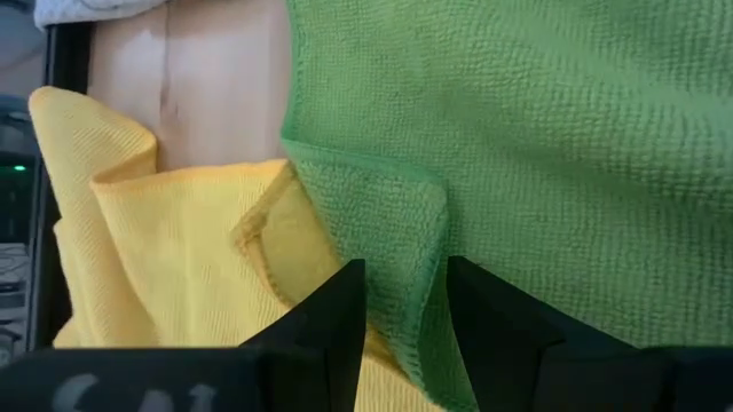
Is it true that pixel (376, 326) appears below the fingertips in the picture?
yes
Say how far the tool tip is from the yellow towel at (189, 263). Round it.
about 12 centimetres
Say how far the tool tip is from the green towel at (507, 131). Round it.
about 5 centimetres
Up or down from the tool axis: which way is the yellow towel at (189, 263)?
down
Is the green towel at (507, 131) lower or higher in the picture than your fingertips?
higher
